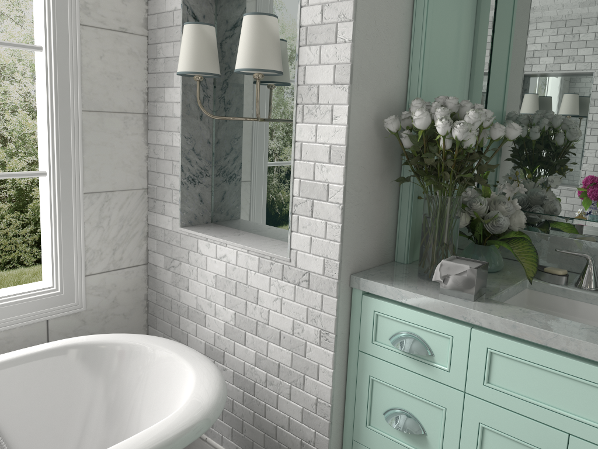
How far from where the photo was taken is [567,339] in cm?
139

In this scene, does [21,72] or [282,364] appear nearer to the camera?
[282,364]

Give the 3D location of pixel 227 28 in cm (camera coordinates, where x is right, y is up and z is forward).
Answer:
(-32, 79, 235)

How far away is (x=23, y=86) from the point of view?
680cm

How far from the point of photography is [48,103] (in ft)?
7.13

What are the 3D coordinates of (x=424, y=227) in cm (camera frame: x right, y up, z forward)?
(44, -9, 182)

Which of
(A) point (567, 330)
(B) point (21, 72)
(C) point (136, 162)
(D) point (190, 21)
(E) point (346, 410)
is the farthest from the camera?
(B) point (21, 72)

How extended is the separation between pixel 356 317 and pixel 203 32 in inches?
49.9

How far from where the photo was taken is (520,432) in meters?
1.50

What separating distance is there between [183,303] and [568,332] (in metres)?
1.66

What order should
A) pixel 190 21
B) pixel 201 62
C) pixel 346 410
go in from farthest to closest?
pixel 190 21
pixel 201 62
pixel 346 410

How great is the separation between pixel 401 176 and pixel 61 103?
1.46 meters

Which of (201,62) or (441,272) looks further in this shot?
(201,62)

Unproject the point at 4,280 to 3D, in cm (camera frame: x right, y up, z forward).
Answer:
(-395, -105, 696)

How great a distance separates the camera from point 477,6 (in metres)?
2.18

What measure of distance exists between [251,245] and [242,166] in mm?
418

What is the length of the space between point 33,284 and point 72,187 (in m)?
0.47

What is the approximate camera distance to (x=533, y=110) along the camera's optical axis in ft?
6.83

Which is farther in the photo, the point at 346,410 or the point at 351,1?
the point at 346,410

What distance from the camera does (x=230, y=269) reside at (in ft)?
7.20

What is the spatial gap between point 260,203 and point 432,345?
3.23 ft

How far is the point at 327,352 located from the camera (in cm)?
187

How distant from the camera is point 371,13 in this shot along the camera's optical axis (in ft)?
5.71
